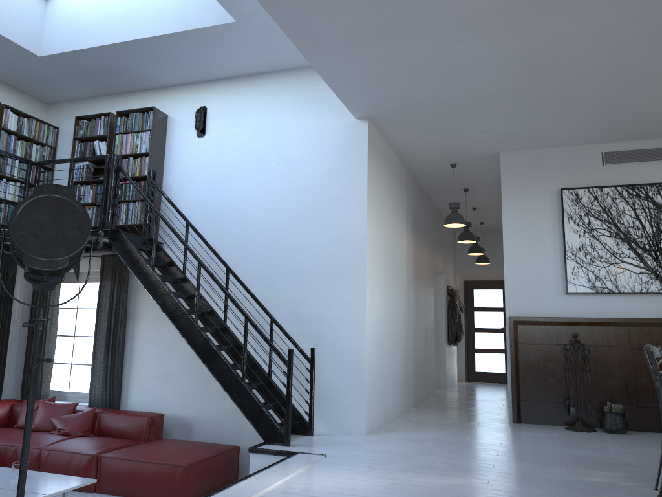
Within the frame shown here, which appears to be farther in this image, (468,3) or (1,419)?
(1,419)

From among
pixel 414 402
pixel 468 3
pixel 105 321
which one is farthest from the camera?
pixel 414 402

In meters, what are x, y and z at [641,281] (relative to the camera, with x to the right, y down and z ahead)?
(3.53, 0.63, 6.50)

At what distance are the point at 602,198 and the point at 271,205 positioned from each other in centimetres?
391

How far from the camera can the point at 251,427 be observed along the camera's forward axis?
6.07 m

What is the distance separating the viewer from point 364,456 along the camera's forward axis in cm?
467

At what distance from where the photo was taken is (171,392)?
647 cm

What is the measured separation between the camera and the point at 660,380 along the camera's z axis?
338 centimetres

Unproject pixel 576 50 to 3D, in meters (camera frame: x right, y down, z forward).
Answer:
(2.02, -1.44, 4.71)

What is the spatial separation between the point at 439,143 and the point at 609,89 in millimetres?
2111

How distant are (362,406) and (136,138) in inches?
161

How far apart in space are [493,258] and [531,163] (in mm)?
5787

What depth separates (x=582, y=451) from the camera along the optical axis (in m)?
5.08

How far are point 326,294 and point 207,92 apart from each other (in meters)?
2.96

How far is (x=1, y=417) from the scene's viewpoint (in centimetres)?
656

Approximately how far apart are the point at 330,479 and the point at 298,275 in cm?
261

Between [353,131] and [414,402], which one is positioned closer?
[353,131]

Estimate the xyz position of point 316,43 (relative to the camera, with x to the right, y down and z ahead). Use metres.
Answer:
(-0.12, -1.49, 4.69)

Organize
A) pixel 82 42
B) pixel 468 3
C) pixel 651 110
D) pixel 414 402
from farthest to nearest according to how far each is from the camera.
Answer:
pixel 414 402 → pixel 82 42 → pixel 651 110 → pixel 468 3

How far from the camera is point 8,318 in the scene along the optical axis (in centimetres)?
705

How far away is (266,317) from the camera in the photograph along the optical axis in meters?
6.24

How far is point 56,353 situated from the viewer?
7.29 m
